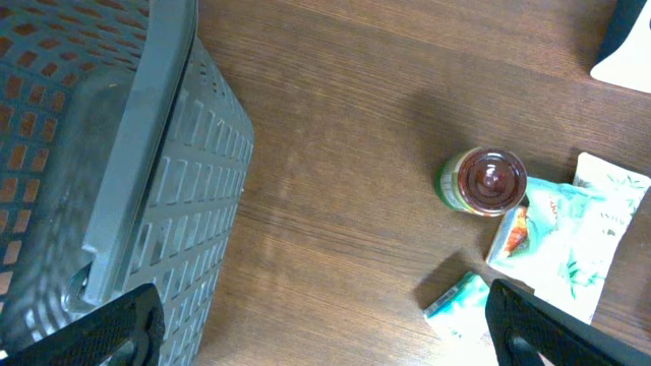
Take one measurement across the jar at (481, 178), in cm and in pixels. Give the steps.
Real size ≈ 6.4 cm
Opposite edges: (474, 214), (488, 148)
Size in the image = √((488 − 474)² + (214 − 148)²) = 67 px
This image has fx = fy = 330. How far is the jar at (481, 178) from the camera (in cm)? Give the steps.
Depth = focal length × real size ÷ size in the image = 330 × 6.4 ÷ 67 = 31.5 cm
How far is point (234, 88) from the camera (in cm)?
41.3
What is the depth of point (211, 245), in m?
0.314
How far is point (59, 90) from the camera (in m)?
0.389
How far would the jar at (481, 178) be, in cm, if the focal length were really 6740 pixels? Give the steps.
Depth = focal length × real size ÷ size in the image = 6740 × 6.4 ÷ 67 = 643.8 cm
